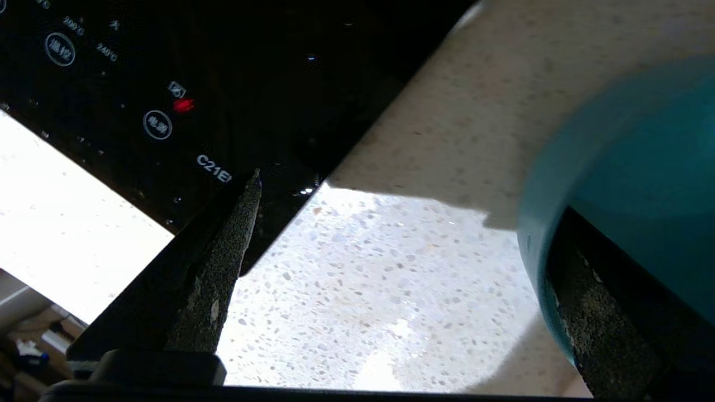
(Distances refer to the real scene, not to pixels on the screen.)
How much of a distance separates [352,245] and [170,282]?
0.329 feet

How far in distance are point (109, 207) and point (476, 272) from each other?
0.593ft

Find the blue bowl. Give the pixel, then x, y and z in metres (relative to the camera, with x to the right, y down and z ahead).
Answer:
(631, 168), at (0.106, -0.014, 0.139)

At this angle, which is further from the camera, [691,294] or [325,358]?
[325,358]

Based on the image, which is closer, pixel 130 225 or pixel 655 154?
pixel 655 154

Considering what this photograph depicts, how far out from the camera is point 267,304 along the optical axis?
0.19 m

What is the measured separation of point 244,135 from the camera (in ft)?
0.50

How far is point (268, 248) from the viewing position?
178 mm

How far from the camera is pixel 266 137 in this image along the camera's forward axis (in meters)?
0.15

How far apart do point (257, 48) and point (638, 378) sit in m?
0.15

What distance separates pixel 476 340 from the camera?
184mm

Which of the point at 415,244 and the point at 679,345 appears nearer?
the point at 679,345

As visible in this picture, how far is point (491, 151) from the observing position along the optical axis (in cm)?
14.8

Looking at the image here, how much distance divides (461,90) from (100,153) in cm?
16.1

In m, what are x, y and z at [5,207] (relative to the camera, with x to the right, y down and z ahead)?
(-0.180, 0.001, 0.183)

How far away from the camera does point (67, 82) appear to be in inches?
5.98

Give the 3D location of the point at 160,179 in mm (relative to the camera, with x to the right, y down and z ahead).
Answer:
(-91, -12, 165)

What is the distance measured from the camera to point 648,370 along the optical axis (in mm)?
70
